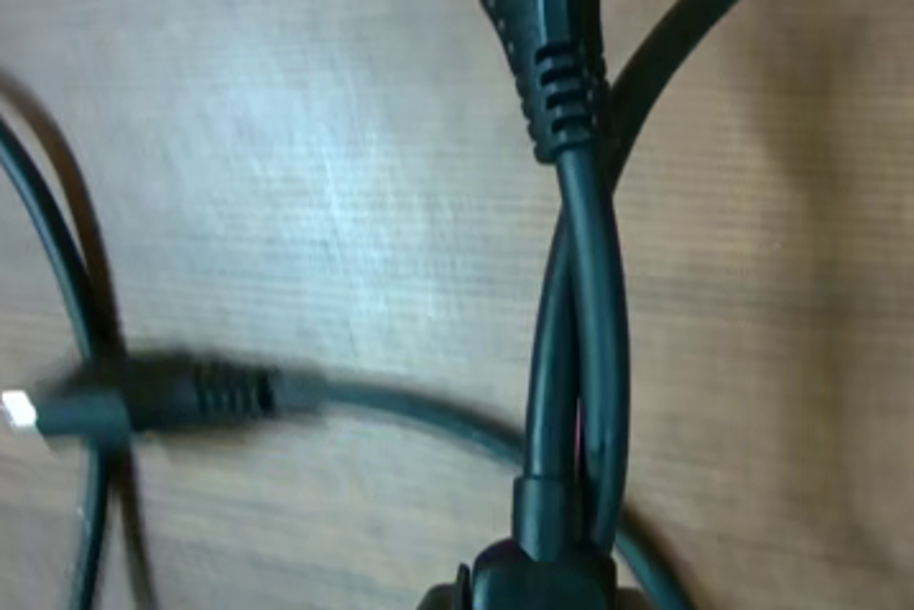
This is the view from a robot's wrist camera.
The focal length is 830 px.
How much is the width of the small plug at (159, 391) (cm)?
Something like 1.6 cm.
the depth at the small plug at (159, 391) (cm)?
15.4 cm or so.
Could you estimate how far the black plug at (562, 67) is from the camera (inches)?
That's 3.2 in.
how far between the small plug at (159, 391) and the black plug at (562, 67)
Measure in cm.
Around 11.1 cm, point to point.
